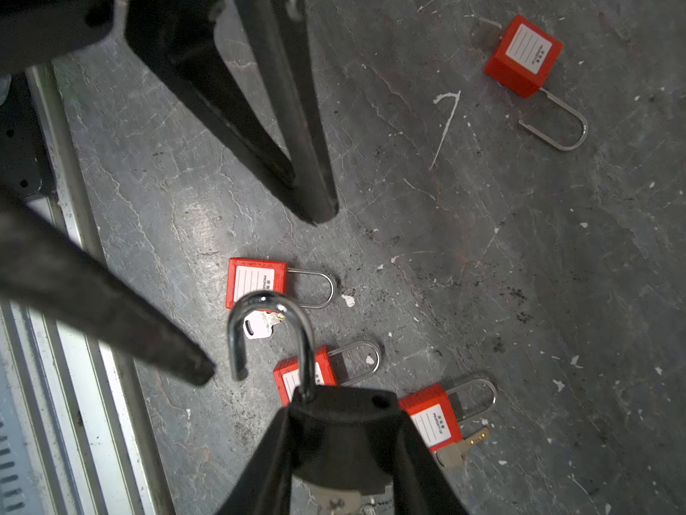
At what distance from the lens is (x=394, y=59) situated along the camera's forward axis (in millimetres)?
252

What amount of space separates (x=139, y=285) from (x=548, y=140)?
37.2 cm

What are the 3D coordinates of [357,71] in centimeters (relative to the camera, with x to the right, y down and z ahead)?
(1.2, -15.1, 25.1)

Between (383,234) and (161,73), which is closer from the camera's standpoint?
(161,73)

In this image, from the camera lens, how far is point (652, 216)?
0.26 m

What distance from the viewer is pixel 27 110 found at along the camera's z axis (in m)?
0.24

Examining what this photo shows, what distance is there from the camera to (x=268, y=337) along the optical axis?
24.9cm

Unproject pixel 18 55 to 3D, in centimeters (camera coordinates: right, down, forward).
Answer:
(-7.8, -4.5, 6.9)

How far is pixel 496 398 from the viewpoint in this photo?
246mm

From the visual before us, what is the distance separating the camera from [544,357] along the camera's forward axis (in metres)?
0.25

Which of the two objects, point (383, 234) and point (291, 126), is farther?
point (383, 234)

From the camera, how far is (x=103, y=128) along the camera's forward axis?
0.25 m

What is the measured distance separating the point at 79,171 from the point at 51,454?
227 mm

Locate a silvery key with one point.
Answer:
(340,499)

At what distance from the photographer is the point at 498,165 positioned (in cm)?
25.3

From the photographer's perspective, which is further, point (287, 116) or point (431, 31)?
point (431, 31)

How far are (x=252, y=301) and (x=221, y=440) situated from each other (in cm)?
23.0

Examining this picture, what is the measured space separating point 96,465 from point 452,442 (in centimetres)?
30.0
